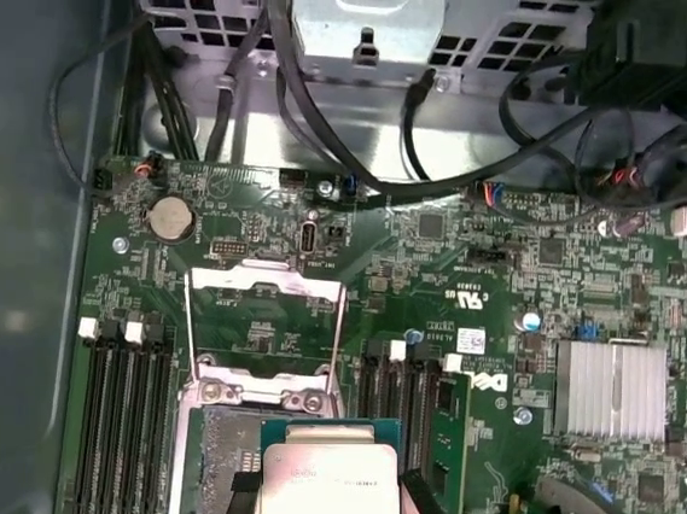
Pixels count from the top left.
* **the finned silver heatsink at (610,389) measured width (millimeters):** 46
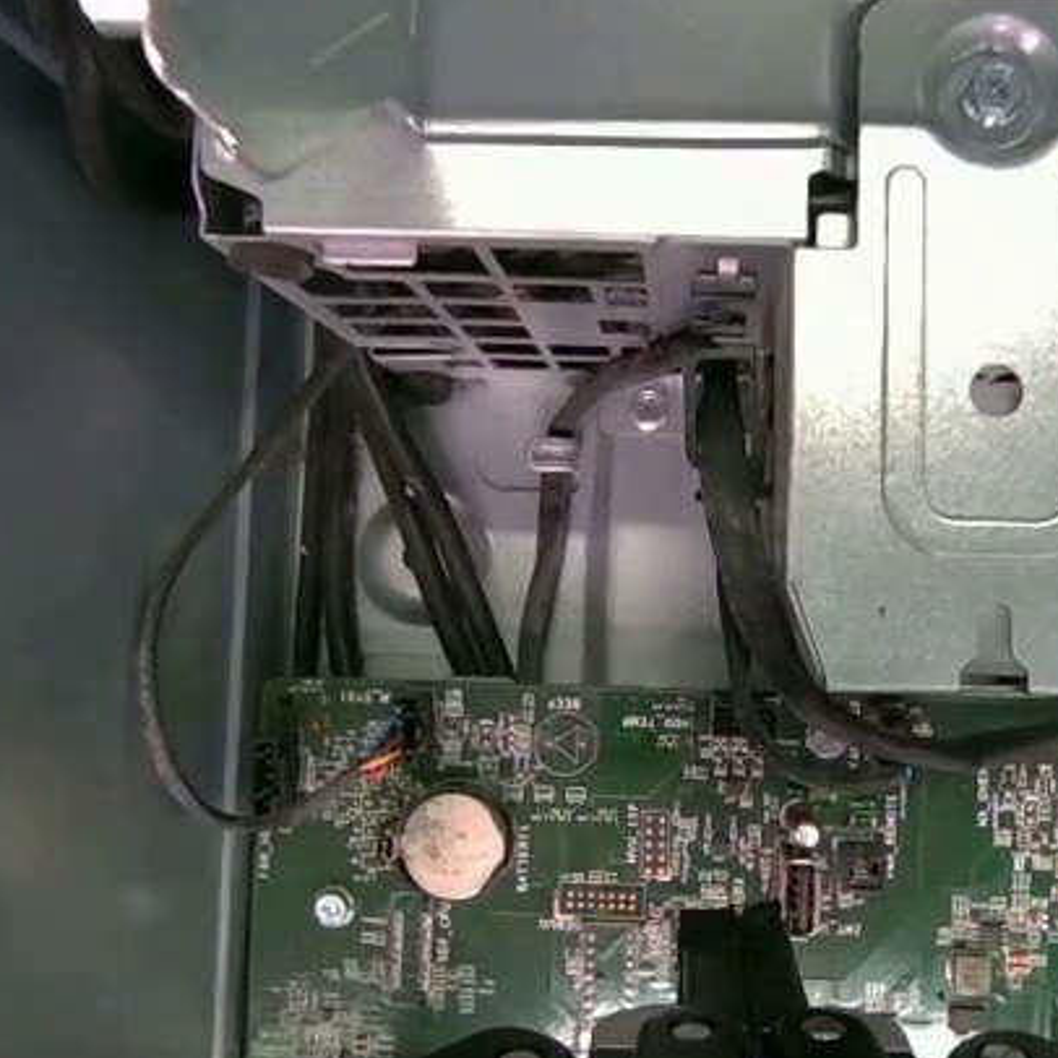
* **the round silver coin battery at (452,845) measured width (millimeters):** 21
